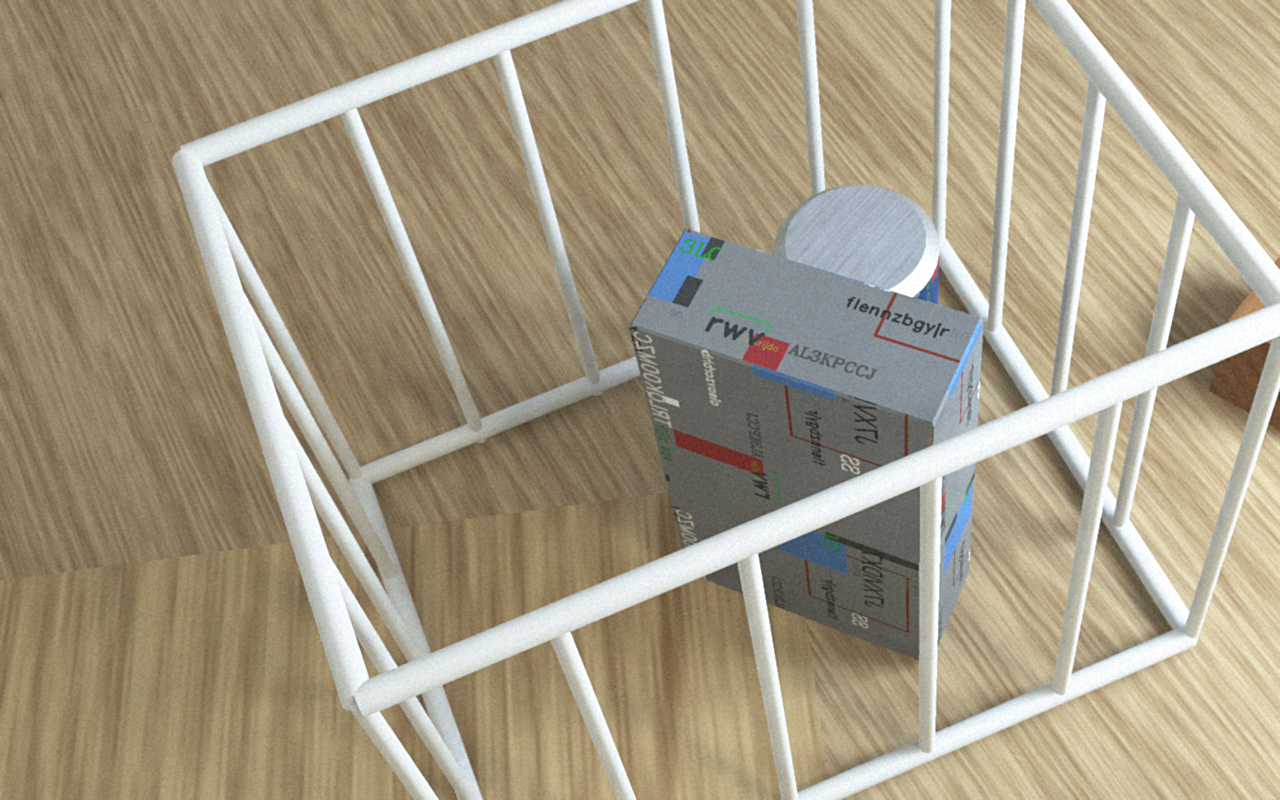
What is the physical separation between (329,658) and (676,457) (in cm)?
17.7

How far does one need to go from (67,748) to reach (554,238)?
26.4 centimetres

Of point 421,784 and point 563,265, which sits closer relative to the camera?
point 421,784

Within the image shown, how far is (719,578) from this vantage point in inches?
24.88

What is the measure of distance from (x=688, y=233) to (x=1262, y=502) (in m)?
0.253

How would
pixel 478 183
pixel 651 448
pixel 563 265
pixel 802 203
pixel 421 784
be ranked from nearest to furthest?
pixel 421 784, pixel 802 203, pixel 563 265, pixel 651 448, pixel 478 183

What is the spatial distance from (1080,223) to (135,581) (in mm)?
384

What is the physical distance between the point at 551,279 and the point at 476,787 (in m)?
0.227

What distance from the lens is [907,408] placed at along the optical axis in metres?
0.478

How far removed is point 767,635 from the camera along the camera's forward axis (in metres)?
0.463

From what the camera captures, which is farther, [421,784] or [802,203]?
[802,203]

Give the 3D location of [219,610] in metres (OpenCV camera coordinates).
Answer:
(-0.162, 0.081, 0.661)

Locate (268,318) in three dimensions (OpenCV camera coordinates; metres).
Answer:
(-0.126, -0.028, 0.583)

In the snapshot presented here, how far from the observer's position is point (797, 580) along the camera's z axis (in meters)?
0.602

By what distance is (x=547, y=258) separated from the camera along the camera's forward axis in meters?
0.733

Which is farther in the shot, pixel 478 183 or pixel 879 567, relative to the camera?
pixel 478 183

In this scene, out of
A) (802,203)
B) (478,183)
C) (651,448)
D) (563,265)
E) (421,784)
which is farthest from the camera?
(478,183)

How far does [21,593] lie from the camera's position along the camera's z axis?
0.677 m

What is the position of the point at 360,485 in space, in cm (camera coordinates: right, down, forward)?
(-11.0, 3.4, 67.2)

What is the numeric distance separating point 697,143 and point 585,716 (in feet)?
1.175

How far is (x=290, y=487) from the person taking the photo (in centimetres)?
44.4

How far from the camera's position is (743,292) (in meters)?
0.508

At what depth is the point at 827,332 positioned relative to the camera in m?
0.496
